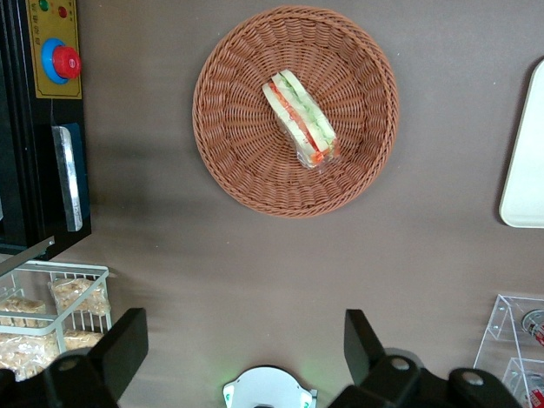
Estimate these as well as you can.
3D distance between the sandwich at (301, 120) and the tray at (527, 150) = 0.363 metres.
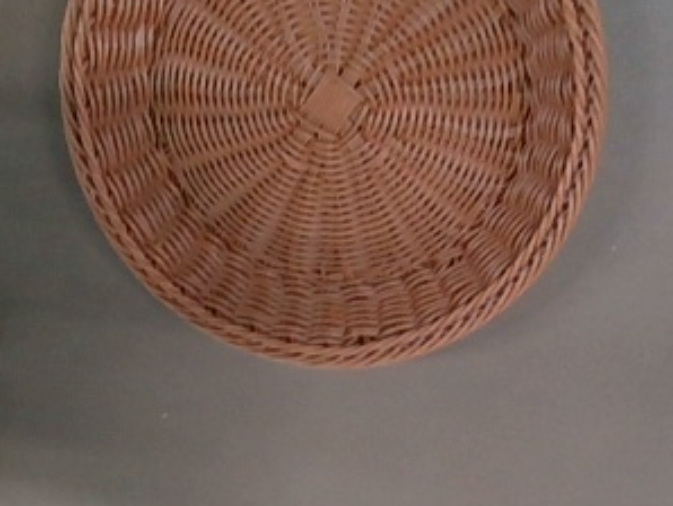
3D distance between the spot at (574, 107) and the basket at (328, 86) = 0.139 metres.
